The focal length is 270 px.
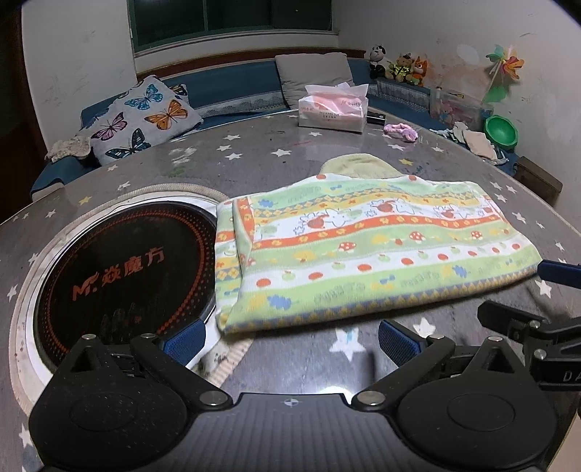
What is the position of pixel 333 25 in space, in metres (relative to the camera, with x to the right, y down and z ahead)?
(0.448, -2.536, 2.148)

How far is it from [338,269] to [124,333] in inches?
6.84

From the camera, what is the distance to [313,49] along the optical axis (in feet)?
6.041

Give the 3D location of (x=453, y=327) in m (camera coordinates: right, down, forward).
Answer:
(0.120, 0.055, 0.171)

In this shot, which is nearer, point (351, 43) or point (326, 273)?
point (326, 273)

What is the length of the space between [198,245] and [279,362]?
0.141 meters

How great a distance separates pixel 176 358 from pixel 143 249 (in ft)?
0.597

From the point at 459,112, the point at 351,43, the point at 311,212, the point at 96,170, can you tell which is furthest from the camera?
the point at 351,43

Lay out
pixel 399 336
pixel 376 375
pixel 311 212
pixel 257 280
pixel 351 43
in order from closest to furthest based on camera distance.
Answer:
pixel 399 336 < pixel 376 375 < pixel 257 280 < pixel 311 212 < pixel 351 43

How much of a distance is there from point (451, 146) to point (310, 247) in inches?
16.47

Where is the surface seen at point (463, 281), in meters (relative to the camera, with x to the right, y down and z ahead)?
(0.131, 0.021, 0.177)

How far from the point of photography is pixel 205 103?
1502 millimetres

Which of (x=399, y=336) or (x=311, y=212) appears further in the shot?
(x=311, y=212)

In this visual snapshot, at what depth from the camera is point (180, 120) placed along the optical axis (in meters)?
1.241

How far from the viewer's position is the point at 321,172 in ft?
0.991

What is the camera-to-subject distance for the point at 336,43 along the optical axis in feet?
7.277

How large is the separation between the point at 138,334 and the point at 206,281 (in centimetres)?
7.3

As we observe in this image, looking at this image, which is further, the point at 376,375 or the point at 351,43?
the point at 351,43

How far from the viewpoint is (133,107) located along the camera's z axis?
1120mm

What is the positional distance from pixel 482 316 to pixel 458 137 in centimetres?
156.0

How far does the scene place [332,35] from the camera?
2.153 meters

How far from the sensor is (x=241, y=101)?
63.16 inches

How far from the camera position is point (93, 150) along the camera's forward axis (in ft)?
3.463
